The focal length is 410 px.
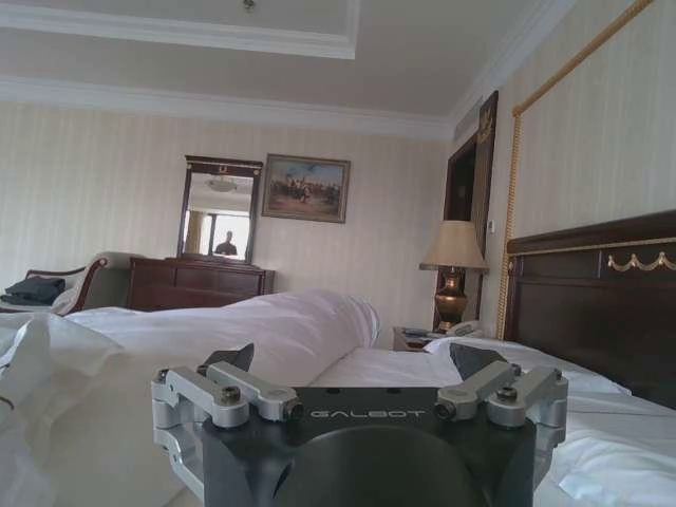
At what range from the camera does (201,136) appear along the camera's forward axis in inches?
158.15

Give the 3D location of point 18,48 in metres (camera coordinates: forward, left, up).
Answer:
(3.357, 2.576, 1.702)

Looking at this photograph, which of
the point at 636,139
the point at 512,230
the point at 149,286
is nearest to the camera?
the point at 636,139

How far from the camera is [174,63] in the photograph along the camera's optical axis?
3.379 m

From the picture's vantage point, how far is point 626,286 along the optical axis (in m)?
1.309

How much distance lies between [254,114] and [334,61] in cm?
118.8

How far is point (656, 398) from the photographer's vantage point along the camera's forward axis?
115.5cm

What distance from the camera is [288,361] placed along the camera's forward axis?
1097 millimetres

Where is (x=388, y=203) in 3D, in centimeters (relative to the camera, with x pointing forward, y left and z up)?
(398.5, -52.6, 50.7)

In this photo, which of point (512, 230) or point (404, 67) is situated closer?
point (512, 230)

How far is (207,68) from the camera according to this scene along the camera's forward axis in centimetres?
341.0

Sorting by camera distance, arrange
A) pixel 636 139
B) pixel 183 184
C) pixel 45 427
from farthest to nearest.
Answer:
1. pixel 183 184
2. pixel 636 139
3. pixel 45 427

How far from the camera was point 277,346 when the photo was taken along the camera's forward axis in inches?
44.24

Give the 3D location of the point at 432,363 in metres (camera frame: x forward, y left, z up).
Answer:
(1.770, -0.424, -0.463)

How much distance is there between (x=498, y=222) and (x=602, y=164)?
1.009 meters

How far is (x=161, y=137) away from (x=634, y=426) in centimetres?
420.6

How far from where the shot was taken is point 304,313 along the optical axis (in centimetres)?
146.5

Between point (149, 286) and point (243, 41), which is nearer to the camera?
point (243, 41)

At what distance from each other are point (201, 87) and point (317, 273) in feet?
6.649

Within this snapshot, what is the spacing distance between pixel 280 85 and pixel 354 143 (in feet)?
2.874

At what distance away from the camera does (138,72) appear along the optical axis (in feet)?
11.814

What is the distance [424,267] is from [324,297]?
46.17 inches

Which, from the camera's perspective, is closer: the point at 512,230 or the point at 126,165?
the point at 512,230
